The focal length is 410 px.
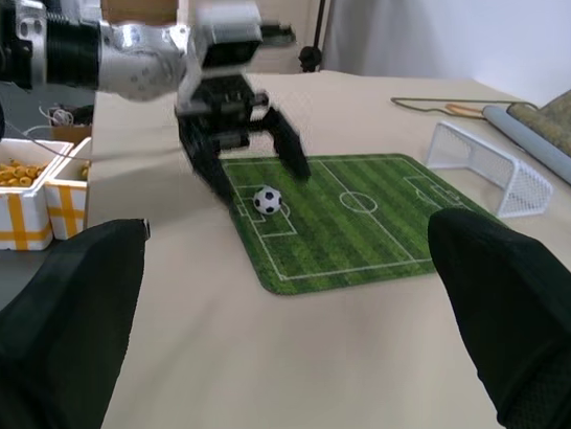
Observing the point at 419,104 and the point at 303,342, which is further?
the point at 419,104

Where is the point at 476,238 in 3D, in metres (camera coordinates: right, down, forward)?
(0.038, 0.005, 0.082)

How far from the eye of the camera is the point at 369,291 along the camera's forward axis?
10.59 inches

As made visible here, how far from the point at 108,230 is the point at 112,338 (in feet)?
0.069

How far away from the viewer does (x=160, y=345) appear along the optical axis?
0.694 feet

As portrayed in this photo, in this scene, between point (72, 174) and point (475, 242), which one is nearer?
point (475, 242)

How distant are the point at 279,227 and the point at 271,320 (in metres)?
0.096

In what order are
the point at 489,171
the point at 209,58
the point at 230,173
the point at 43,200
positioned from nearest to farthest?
the point at 209,58 < the point at 230,173 < the point at 489,171 < the point at 43,200

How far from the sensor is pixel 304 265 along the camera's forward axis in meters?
0.282

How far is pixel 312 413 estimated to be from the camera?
19.0 centimetres

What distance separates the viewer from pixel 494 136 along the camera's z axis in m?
0.589

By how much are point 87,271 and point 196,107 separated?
0.880 ft

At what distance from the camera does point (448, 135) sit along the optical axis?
456 millimetres

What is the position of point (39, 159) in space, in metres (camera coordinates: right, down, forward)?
(-0.883, -0.197, 1.440)

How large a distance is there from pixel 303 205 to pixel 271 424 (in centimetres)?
19.6

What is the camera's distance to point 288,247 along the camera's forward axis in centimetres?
29.6

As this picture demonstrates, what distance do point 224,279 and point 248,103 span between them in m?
0.146

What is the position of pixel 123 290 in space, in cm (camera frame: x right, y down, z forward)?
(-3.3, 1.5, 8.3)

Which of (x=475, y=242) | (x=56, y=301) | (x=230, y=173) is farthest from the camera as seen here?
(x=230, y=173)

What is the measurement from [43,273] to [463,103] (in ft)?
2.595

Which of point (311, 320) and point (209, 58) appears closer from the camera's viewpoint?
point (311, 320)

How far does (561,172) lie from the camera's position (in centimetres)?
47.9

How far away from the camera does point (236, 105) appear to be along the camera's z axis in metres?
0.325
